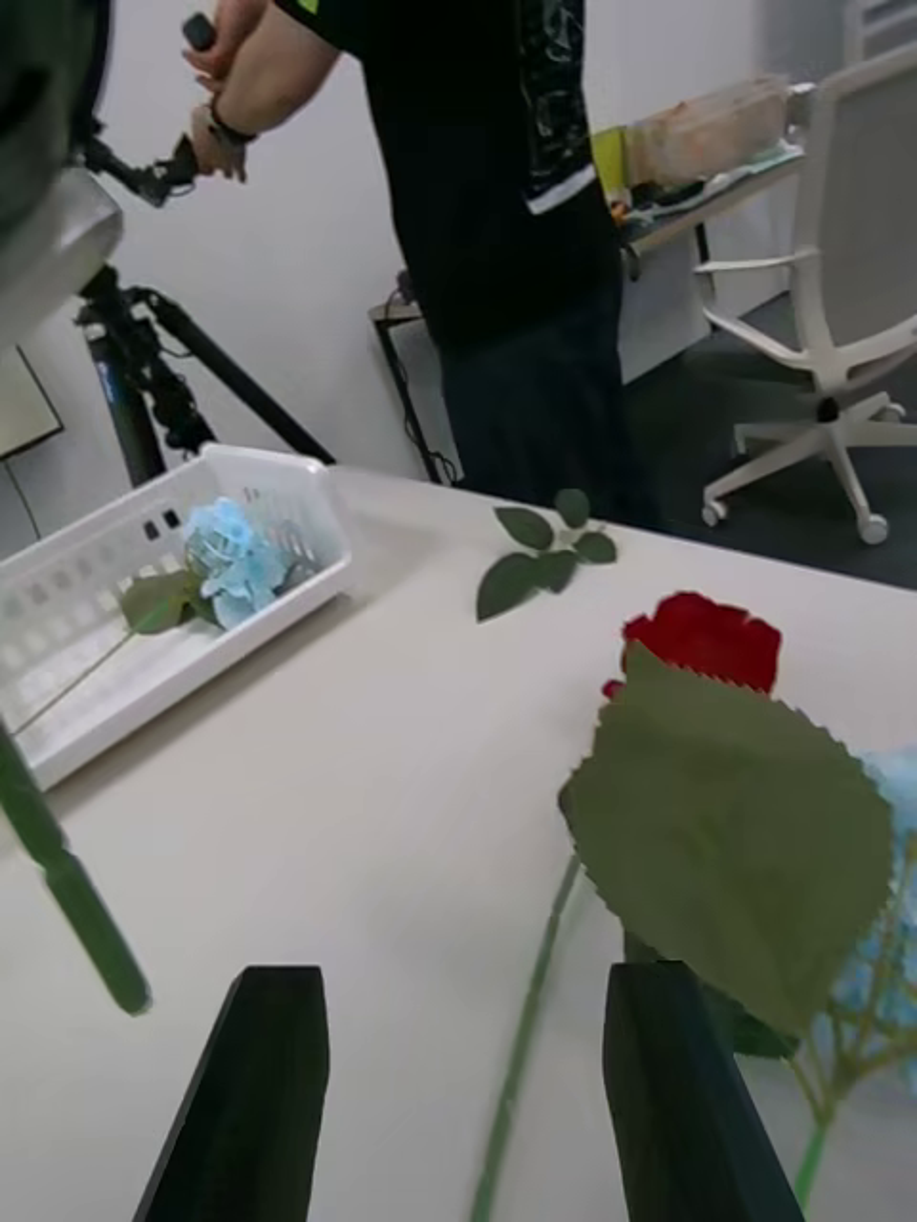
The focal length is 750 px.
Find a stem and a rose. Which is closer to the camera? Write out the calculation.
Stem: at (497, 1138), depth ≈ 27.1 cm
Rose: at (698, 634), depth ≈ 37.7 cm
Comparison: 27.1 < 37.7
Answer: stem
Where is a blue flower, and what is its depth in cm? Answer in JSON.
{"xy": [234, 562], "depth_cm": 63.2}
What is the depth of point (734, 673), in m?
0.37
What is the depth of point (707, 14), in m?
2.60
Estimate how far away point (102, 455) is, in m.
2.07
